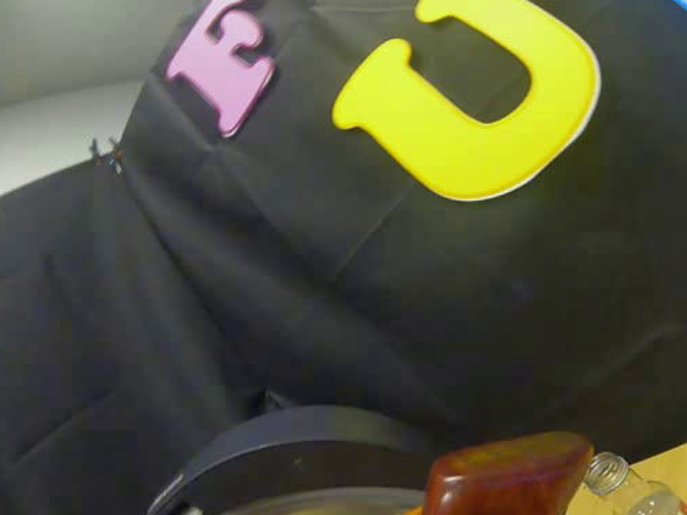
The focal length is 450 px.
Operator: Estimate how far from the lens point 382,260 is. Round it. Tell me briefly.
Robot: About 61 centimetres from the camera.
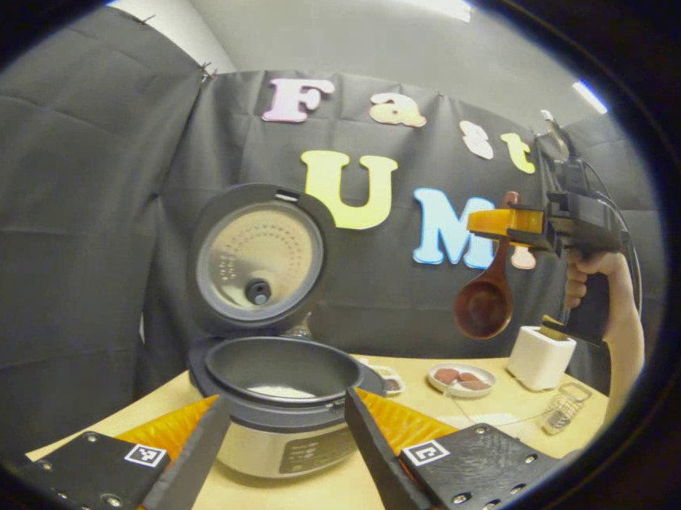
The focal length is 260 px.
Operator: Estimate how far from the lens point 337,328 is. Round it. Tell me briefly.
Robot: About 85 centimetres from the camera.
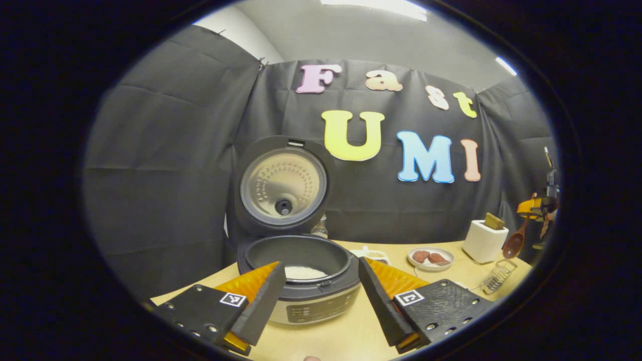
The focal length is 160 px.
Operator: Estimate how far from the lens point 311,163 is. Round it. Tell me briefly.
Robot: About 38 centimetres from the camera.
